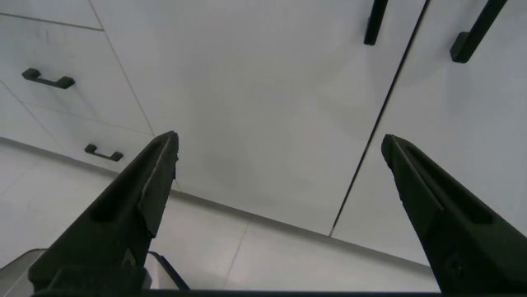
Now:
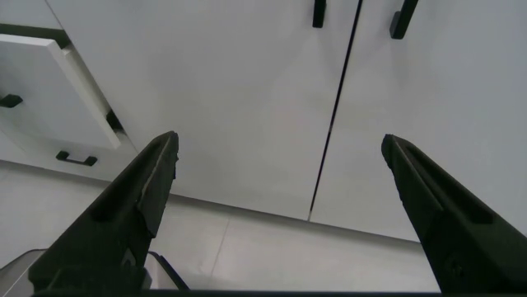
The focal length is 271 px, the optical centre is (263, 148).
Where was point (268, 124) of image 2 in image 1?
[300, 137]
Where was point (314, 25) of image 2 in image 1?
[366, 42]
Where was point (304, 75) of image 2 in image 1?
[346, 91]
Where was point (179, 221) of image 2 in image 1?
[196, 223]
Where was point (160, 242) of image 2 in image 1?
[177, 241]
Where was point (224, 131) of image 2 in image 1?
[253, 140]
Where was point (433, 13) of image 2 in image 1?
[505, 36]
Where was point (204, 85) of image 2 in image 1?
[239, 93]
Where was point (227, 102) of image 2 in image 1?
[261, 112]
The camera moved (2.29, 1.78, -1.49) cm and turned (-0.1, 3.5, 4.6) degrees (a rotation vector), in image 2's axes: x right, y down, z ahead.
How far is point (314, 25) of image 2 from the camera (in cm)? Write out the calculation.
Match in image 1: (366, 42)
Lens distortion: small
Without the rotation = (366, 42) rotated by (0.1, -3.5, -4.6) degrees = (339, 36)
Shift in x = 339 − 314 = 25 px
Pixels from centre = 339 − 263 = 76 px
Depth = (focal length × move right − pixels from centre × move ahead) / shift = (271 × 2.29 − 76 × (-1.49)) / 25 = (620.59 − (-113.24)) / 25 = 733.83 / 25 = 29.4 cm
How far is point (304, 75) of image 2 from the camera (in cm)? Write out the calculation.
Match in image 1: (346, 91)
Lens distortion: small
Without the rotation = (346, 91) rotated by (0.1, -3.5, -4.6) degrees = (324, 86)
Shift in x = 324 − 304 = 20 px
Pixels from centre = 324 − 263 = 61 px
Depth = (focal length × move right − pixels from centre × move ahead) / shift = (271 × 2.29 − 61 × (-1.49)) / 20 = (620.59 − (-90.89)) / 20 = 711.48 / 20 = 35.6 cm
